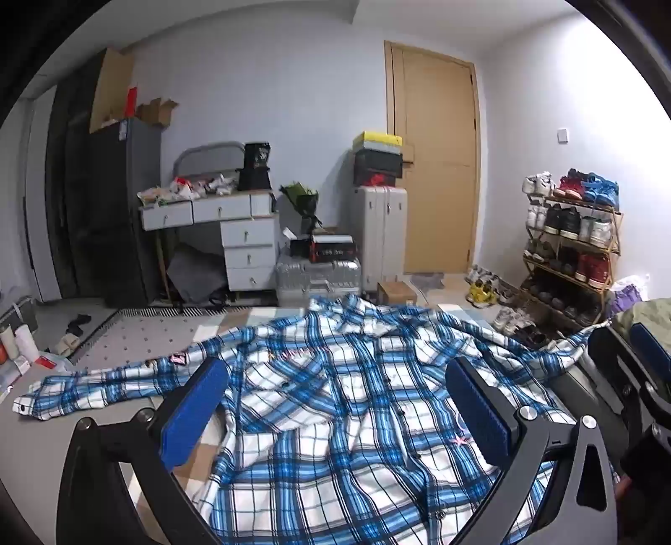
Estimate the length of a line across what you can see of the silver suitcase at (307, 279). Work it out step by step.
True size: about 46.4 cm
Endpoints: (276, 278), (361, 283)
Size in pixels = sqrt((361 - 276)^2 + (283 - 278)^2) = 85 px
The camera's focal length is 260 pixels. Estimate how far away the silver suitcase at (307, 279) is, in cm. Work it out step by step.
Distance = focal length * true size / size in pixels = 260 * 46.4 / 85 = 141.9 cm
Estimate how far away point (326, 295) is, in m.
1.418
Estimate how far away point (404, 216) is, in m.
1.495
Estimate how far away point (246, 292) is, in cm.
164.5
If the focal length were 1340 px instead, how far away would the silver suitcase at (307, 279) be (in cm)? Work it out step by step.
Distance = focal length * true size / size in pixels = 1340 * 46.4 / 85 = 731.5 cm
